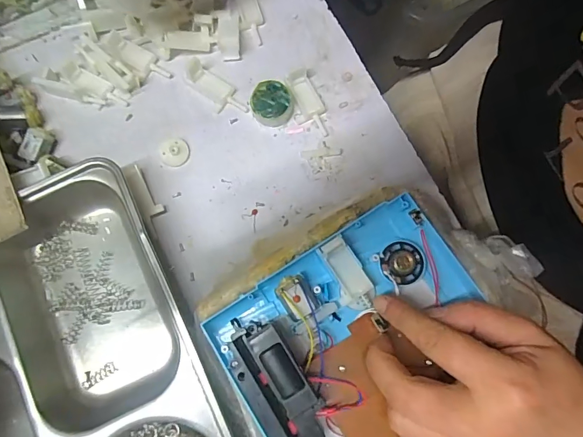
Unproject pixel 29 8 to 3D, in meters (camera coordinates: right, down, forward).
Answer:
(-0.236, -0.190, 0.356)

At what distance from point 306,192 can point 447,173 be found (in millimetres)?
161

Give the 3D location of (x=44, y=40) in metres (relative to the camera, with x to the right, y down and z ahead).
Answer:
(-0.216, -0.156, 0.346)

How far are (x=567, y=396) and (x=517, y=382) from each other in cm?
2.8

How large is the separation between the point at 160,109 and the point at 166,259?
0.13m

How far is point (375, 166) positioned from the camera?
1.062ft

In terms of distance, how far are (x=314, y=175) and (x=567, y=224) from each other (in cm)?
20.2

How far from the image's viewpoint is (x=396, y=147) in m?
0.33

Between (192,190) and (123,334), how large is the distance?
119 millimetres

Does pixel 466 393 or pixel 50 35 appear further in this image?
pixel 50 35

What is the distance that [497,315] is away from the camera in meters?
0.24

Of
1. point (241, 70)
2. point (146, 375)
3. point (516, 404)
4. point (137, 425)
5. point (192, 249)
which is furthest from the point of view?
point (241, 70)

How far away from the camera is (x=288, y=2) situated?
13.89 inches

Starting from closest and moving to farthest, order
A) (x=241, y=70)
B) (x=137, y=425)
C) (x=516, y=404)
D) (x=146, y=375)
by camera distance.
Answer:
(x=516, y=404) → (x=137, y=425) → (x=146, y=375) → (x=241, y=70)

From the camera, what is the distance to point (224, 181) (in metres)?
0.32

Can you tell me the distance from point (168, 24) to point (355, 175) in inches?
7.97

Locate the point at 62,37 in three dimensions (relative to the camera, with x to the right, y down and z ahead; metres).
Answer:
(-0.201, -0.158, 0.347)

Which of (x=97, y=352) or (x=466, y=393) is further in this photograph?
(x=97, y=352)

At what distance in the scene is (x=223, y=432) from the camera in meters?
0.24

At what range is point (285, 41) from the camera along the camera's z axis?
347mm

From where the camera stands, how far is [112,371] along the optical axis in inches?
11.09

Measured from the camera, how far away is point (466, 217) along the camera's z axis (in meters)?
0.39
